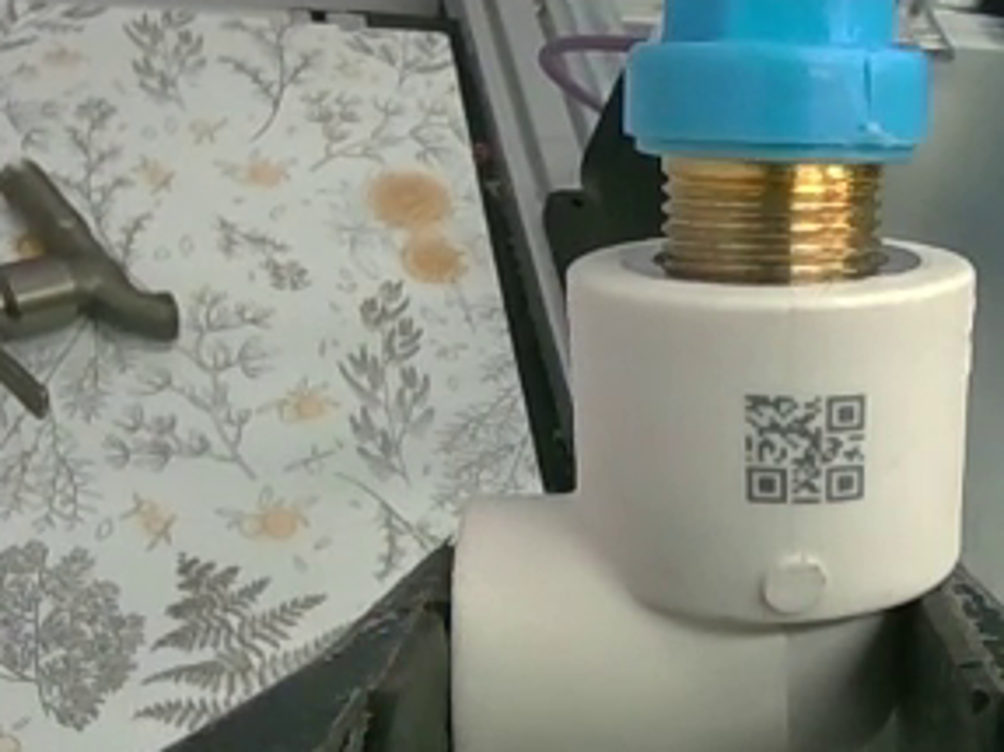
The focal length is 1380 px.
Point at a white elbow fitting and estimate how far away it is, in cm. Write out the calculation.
Location: (669, 624)
Edge pixels: (460, 540), (960, 540)
Size in pixels = 960 - 460 = 500 px
True size ≈ 4.7 cm
Depth = focal length · true size / size in pixels = 1380 · 4.7 / 500 = 13.0 cm
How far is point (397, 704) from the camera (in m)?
0.10
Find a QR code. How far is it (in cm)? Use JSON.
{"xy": [802, 438], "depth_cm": 11.6}
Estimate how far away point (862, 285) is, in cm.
11.6
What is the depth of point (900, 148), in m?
0.12
